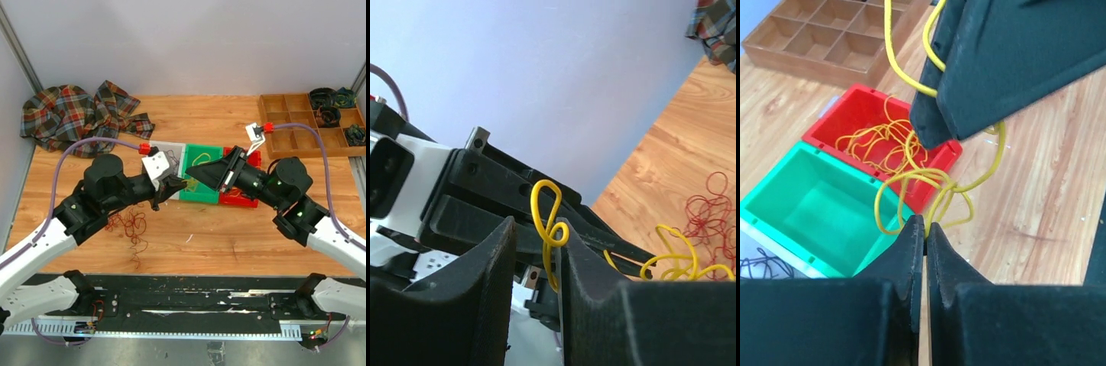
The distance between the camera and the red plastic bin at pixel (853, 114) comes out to 0.496 m.
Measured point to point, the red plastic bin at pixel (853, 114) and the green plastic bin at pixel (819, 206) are 0.145 m apart.
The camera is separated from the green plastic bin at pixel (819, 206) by 0.470 m.
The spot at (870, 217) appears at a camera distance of 0.454 m.
